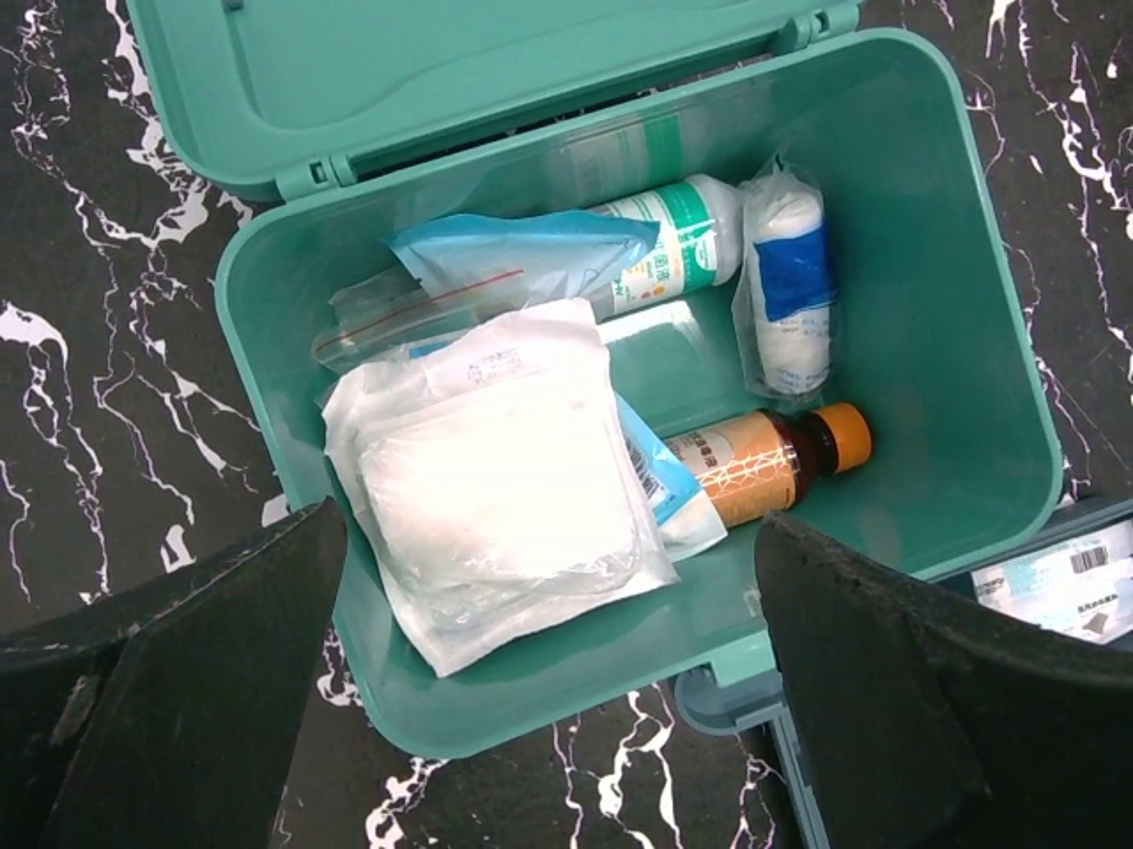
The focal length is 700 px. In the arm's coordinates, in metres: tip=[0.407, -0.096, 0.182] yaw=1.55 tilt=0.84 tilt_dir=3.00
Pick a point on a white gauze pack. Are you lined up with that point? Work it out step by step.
White gauze pack: pixel (478, 455)
Spot straight below the gripper: (520, 481)
Offset right in the picture ≈ -0.013 m
Offset up in the picture ≈ 0.008 m
Picture right, in the arm's axes = (cos(yaw), sin(yaw)) = (cos(1.55), sin(1.55)) = (0.021, 1.000)
Picture up, in the arm's axes = (-sin(yaw), cos(yaw)) = (-1.000, 0.021)
Move = offset right × picture right + offset up × picture up = -0.013 × (0.021, 1.000) + 0.008 × (-1.000, 0.021) = (-0.008, -0.013) m
New position = tip + move = (0.407, -0.096) + (-0.008, -0.013) = (0.399, -0.109) m
Distance to move = √((-0.008)² + (-0.013)²) = 0.015 m
Lined up (within 0.02 m)? 0.015 < 0.02, so yes
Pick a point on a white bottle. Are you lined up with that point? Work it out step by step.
White bottle: pixel (698, 252)
Spot straight below the gripper: (520, 481)
Offset right in the picture ≈ 0.073 m
Offset up in the picture ≈ 0.084 m
Picture right, in the arm's axes = (cos(yaw), sin(yaw)) = (cos(1.55), sin(1.55)) = (0.021, 1.000)
Picture up, in the arm's axes = (-sin(yaw), cos(yaw)) = (-1.000, 0.021)
Move = offset right × picture right + offset up × picture up = 0.073 × (0.021, 1.000) + 0.084 × (-1.000, 0.021) = (-0.082, 0.075) m
New position = tip + move = (0.407, -0.096) + (-0.082, 0.075) = (0.325, -0.021) m
Distance to move = √((-0.082)² + 0.075²) = 0.111 m
Lined up (within 0.02 m)? 0.111 ≥ 0.02, so no
